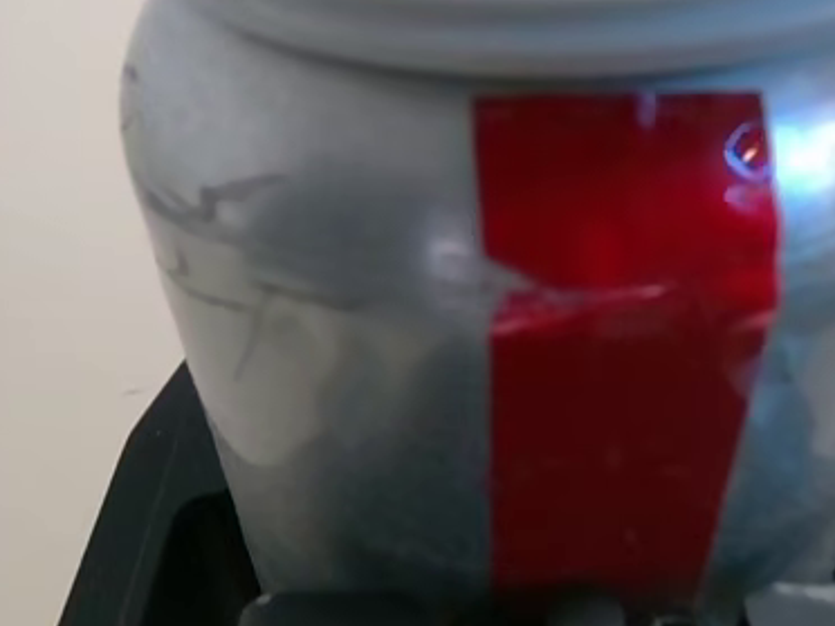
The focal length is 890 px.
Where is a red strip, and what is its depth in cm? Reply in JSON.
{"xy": [631, 209], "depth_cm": 5.2}
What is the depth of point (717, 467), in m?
0.061
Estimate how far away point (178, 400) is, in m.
0.090
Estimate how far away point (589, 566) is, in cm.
6.5
